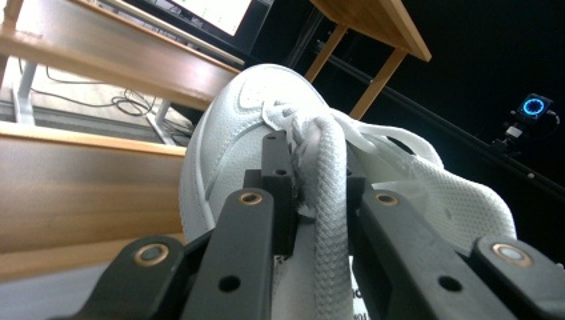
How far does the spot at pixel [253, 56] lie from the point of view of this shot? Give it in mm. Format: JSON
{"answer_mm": 1678}

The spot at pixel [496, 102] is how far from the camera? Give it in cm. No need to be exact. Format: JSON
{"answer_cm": 109}

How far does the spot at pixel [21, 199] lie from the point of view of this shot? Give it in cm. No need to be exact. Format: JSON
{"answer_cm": 29}

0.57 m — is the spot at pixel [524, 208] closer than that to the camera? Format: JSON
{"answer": false}

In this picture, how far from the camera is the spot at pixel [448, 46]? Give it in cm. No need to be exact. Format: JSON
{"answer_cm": 119}

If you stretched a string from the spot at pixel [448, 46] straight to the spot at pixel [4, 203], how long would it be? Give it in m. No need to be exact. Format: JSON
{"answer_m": 1.42}

